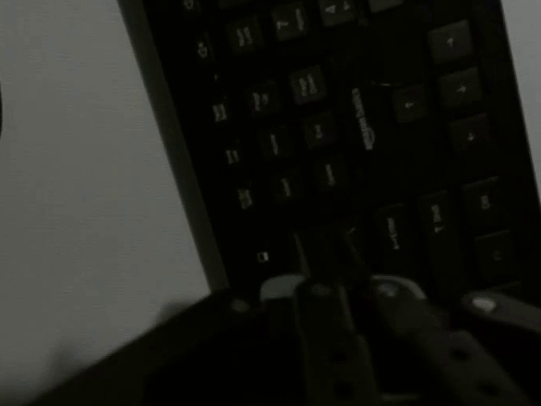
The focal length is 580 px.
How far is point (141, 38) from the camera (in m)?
0.261
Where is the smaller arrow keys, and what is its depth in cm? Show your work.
Position in the image: (462, 89)
Edge pixels: (441, 94), (480, 82)
Size in pixels = √((480 - 441)² + (94 - 82)²) = 41 px
Real size ≈ 1.6 cm
Depth = focal length × real size / size in pixels = 580 × 1.6 / 41 = 22.6 cm
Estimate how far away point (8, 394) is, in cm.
31.7
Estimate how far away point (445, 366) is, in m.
0.094
